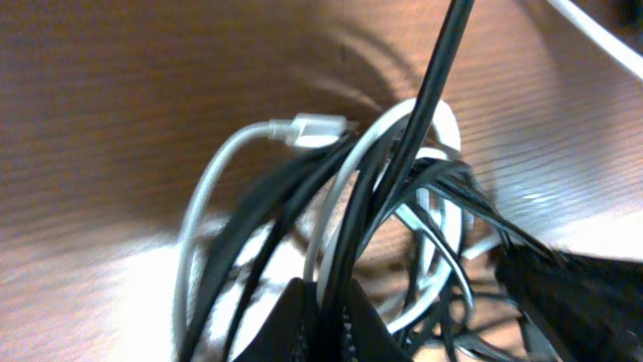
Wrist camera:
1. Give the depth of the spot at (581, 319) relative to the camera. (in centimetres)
12.5 cm
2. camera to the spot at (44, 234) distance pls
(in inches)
3.6 in
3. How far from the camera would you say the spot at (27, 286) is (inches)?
3.7 in
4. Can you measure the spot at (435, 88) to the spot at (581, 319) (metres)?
0.111 m
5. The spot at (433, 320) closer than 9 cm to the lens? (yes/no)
no
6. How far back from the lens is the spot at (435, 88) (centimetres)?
8.7 cm
